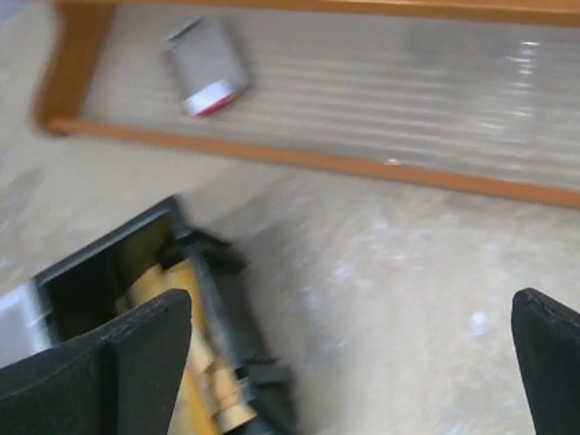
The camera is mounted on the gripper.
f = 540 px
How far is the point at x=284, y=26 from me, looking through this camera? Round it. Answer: I'd say 18 in.
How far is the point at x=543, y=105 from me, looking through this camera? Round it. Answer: I'd say 14 in.
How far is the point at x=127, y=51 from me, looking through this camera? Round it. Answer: I'd say 20 in.
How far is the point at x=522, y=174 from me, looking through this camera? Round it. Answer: I'd say 14 in.
